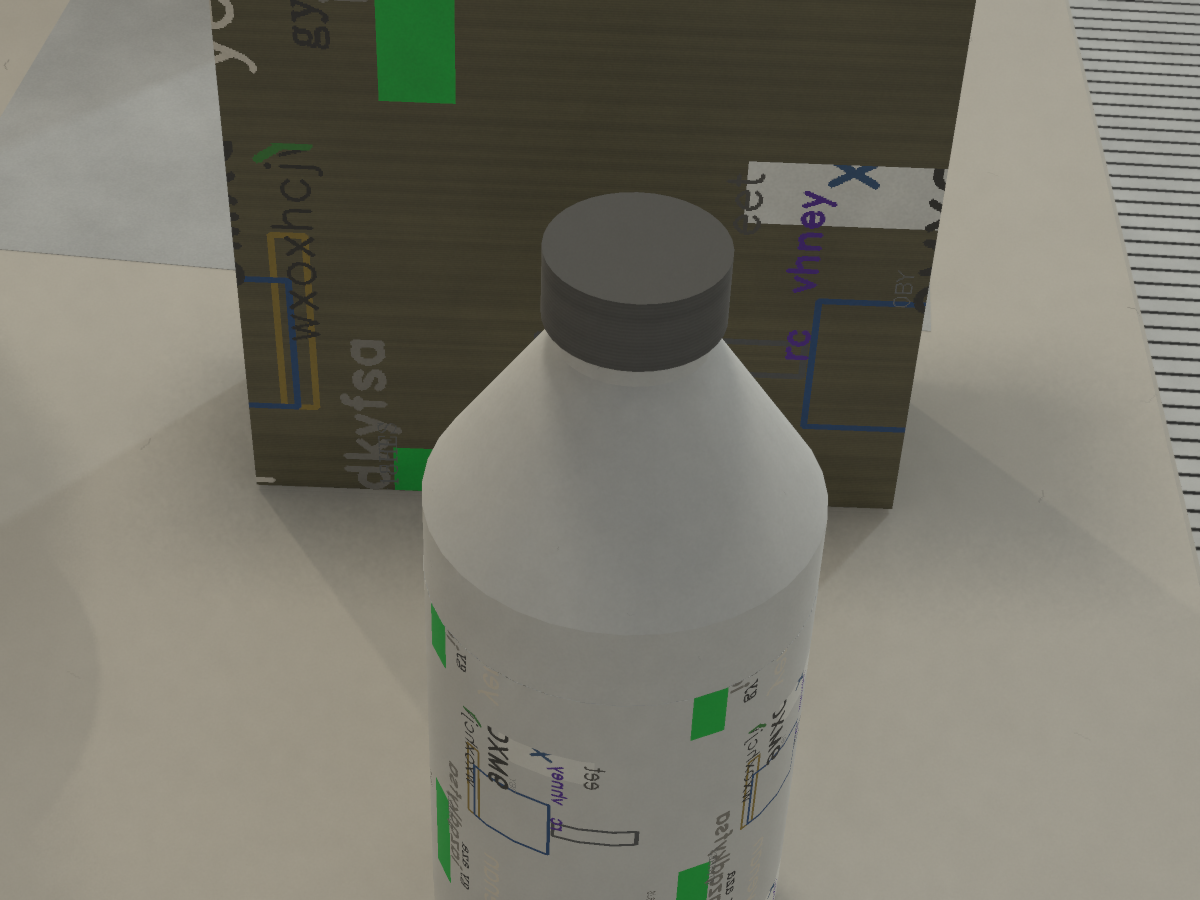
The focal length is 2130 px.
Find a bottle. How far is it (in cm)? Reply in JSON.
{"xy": [619, 586], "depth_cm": 33.7}
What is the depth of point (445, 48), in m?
0.451
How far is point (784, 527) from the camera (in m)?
0.348
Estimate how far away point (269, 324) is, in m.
0.500
